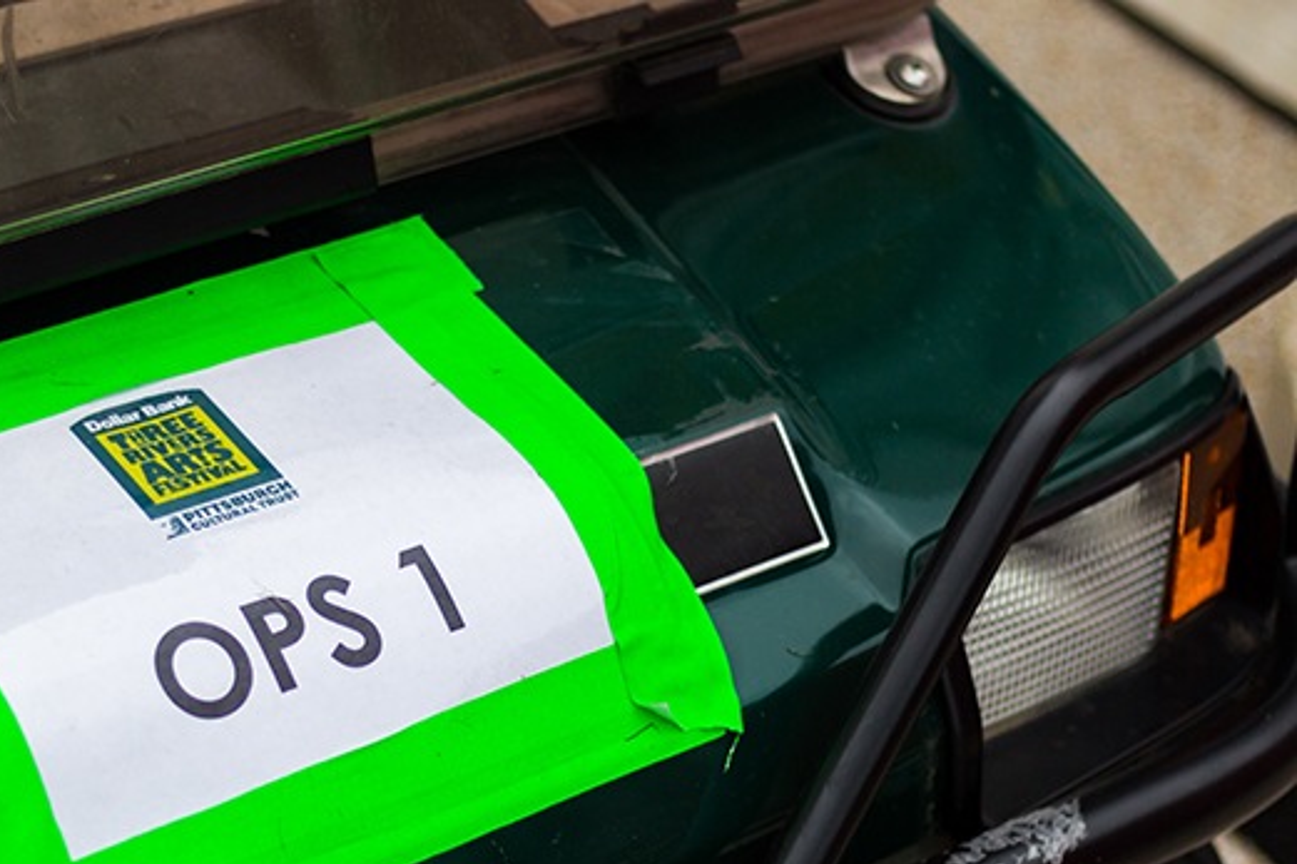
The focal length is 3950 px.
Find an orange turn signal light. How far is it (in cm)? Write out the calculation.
Location: (1206, 516)
Edge pixels: (1176, 621), (1236, 412)
Size in the image = √((1236 - 1176)² + (621 - 412)²) = 217 px
True size ≈ 10.5 cm
Depth = focal length · true size / size in the image = 3950 · 10.5 / 217 = 191.1 cm
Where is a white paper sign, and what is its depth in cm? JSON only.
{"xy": [242, 571], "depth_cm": 169.0}
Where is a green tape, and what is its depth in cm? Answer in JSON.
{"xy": [270, 820], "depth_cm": 165.3}
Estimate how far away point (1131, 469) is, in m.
1.87
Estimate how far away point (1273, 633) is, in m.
1.93
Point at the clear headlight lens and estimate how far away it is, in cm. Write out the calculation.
Location: (1076, 601)
Edge pixels: (982, 718), (1181, 466)
Size in the image = √((1181 - 982)² + (718 - 466)²) = 321 px
True size ≈ 15.2 cm
Depth = focal length · true size / size in the image = 3950 · 15.2 / 321 = 187.0 cm
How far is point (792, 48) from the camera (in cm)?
201.9
